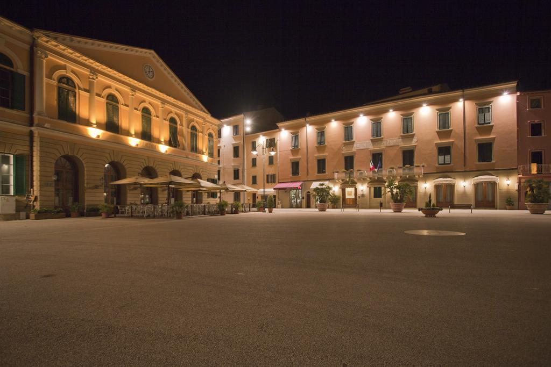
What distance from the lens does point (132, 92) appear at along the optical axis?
2773cm

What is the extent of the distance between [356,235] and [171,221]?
1125 cm

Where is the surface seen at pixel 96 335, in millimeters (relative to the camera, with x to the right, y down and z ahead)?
(-1669, 1417, 2822)

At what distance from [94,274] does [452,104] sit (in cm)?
3589

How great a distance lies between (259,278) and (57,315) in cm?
255

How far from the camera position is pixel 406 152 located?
113 feet

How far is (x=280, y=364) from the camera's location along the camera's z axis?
2.32 m

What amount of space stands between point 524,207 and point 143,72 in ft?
128

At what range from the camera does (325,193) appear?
30703 millimetres

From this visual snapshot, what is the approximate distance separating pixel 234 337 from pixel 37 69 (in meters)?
24.8

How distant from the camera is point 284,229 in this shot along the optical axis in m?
12.2

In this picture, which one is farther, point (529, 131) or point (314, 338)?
point (529, 131)

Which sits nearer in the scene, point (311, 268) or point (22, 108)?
point (311, 268)

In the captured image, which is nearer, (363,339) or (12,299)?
(363,339)

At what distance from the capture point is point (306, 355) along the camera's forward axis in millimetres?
2424

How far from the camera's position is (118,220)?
18141 millimetres

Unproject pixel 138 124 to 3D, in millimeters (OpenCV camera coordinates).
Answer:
(-12830, -5524, 28312)

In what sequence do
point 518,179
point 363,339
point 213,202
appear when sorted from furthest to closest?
point 213,202 → point 518,179 → point 363,339

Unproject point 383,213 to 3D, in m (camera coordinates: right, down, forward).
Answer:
(8.72, 2.43, 24.52)

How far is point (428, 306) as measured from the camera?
138 inches

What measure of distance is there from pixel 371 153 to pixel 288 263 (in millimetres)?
32794

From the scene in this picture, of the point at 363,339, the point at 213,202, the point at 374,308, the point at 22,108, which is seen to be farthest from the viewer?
the point at 213,202

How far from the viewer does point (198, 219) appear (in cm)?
1903
